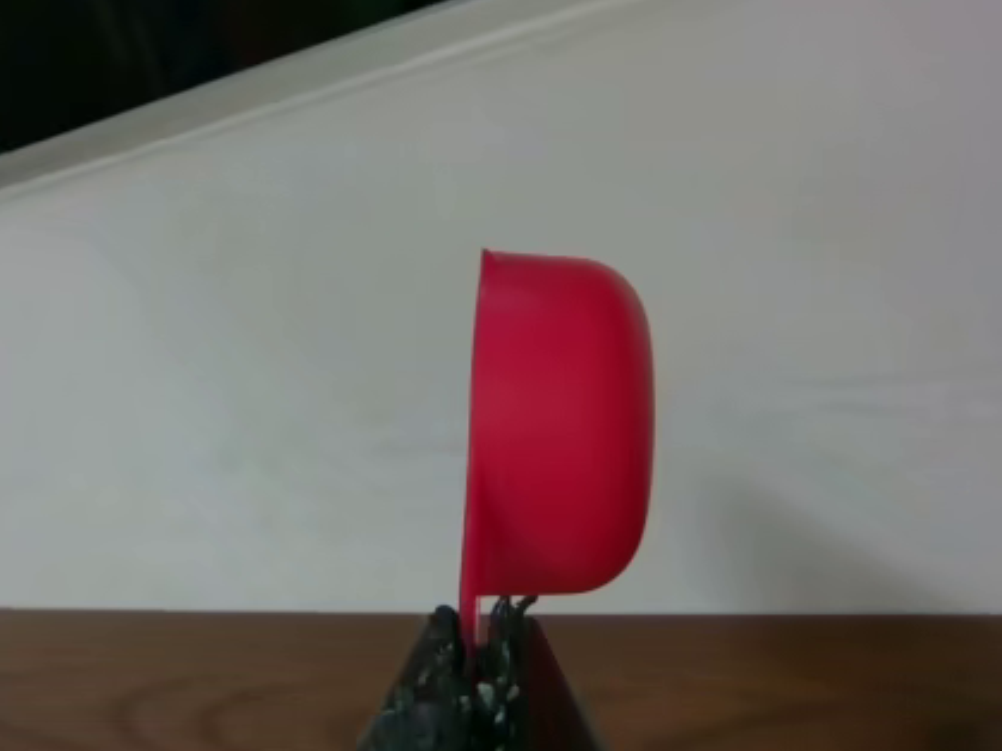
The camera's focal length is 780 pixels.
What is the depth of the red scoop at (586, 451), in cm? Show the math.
True span ~ 2.2 cm
Opposite edges: (470, 446), (649, 455)
Span in pixels = sqrt((649 - 470)**2 + (455 - 446)**2) = 179 px
Distance = focal length * true span / span in pixels = 780 * 2.2 / 179 = 9.6 cm
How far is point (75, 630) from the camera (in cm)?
68.5
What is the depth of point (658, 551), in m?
0.48
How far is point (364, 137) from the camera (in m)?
0.40
